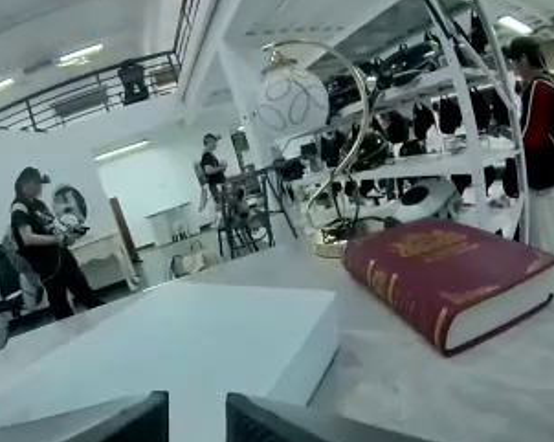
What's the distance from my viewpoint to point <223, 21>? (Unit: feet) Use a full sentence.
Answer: Measured from the camera, point <223, 21> is 8 ft away.
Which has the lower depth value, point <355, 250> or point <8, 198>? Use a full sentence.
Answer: Of point <355, 250> and point <8, 198>, the one in front from the camera's view is point <355, 250>.
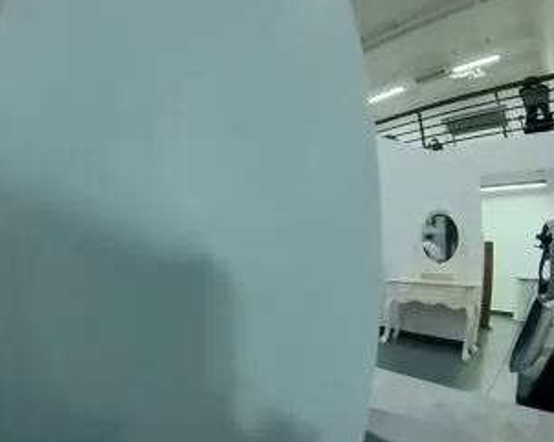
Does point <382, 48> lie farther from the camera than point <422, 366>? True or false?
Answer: True.
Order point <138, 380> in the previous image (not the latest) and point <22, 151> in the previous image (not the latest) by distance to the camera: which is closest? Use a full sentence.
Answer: Between point <138, 380> in the previous image (not the latest) and point <22, 151> in the previous image (not the latest), the one more in the foreground is point <138, 380> in the previous image (not the latest).
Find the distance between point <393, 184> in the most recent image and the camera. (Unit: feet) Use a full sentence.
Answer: From where the picture was taken, point <393, 184> in the most recent image is about 12 ft away.
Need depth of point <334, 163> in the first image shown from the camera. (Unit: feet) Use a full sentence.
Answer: From where the picture was taken, point <334, 163> in the first image shown is about 10 ft away.
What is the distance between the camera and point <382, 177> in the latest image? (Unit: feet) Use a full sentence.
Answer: Seen from the camera, point <382, 177> in the latest image lies at a depth of 13 ft.
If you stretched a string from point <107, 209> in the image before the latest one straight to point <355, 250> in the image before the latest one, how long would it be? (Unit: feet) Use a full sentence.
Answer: distance from point <107, 209> in the image before the latest one to point <355, 250> in the image before the latest one is roughly 11 ft
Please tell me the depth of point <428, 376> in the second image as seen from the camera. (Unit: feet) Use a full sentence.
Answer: In camera coordinates, point <428, 376> in the second image has a depth of 7 ft.
